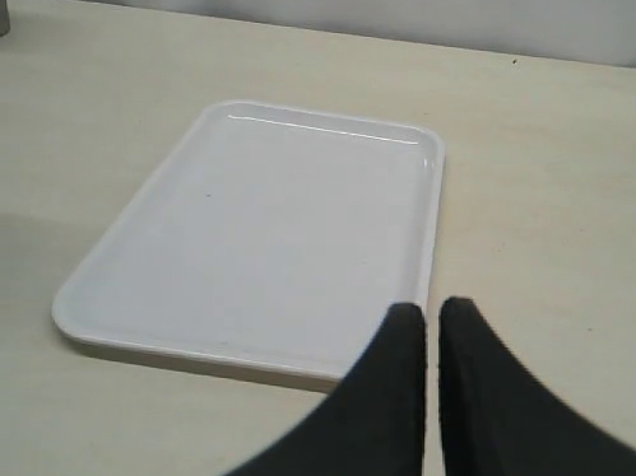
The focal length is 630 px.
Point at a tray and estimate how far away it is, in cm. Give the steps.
Position in the image: (261, 253)
Opposite edges: (118, 216), (431, 260)
Apparent size = √((431 − 118)² + (260 − 216)²) = 316 px
Physical size ≈ 20.0 cm
Distance = focal length × physical size / apparent size = 630 × 20.0 / 316 = 39.9 cm
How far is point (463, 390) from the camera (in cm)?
8.4
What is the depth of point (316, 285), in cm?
38.5
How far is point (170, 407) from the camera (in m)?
0.308
